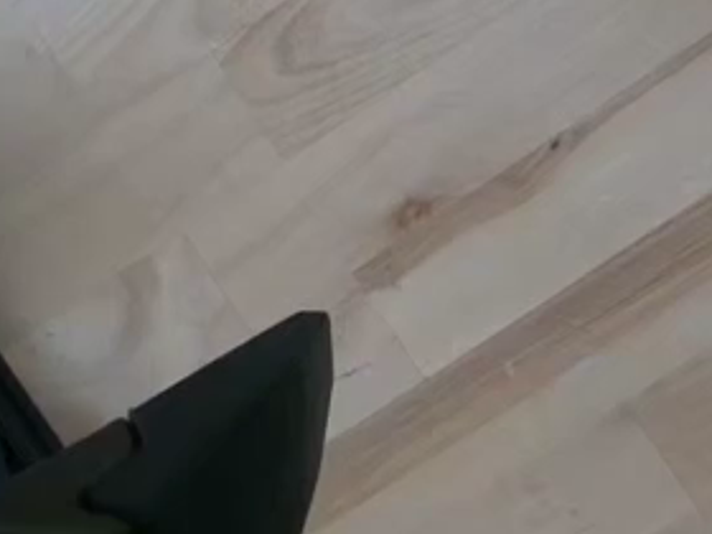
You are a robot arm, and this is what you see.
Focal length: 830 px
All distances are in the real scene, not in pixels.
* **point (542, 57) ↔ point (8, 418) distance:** 22.9 centimetres
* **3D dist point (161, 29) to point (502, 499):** 21.3 centimetres
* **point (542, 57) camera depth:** 28.3 centimetres
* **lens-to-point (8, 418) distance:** 31.5 centimetres
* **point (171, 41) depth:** 30.6 centimetres
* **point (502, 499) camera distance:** 30.7 centimetres
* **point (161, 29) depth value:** 30.6 centimetres
